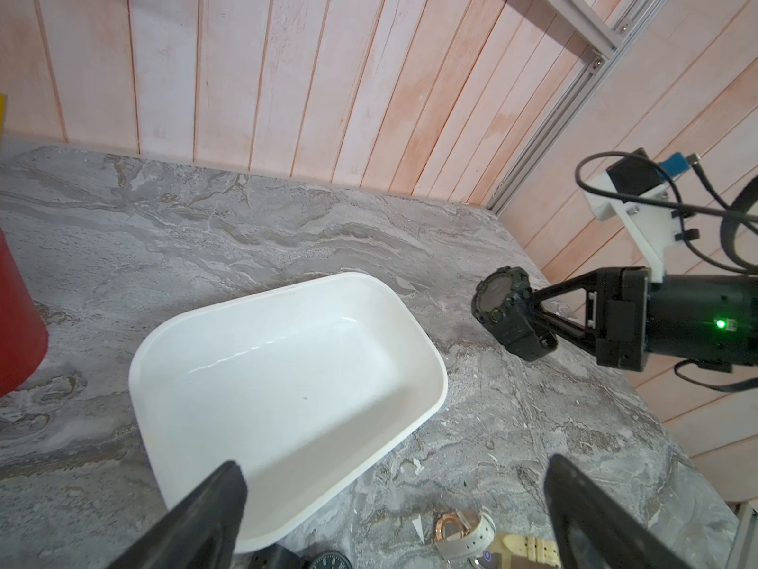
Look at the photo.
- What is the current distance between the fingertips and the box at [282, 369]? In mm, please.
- Approximately 240mm
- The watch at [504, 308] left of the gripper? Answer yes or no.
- No
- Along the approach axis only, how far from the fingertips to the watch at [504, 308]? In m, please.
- Approximately 0.164m
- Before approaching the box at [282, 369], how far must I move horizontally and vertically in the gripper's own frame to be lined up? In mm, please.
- Left: 108mm; down: 115mm
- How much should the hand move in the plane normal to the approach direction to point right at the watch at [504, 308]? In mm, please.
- Right: 90mm; down: 42mm
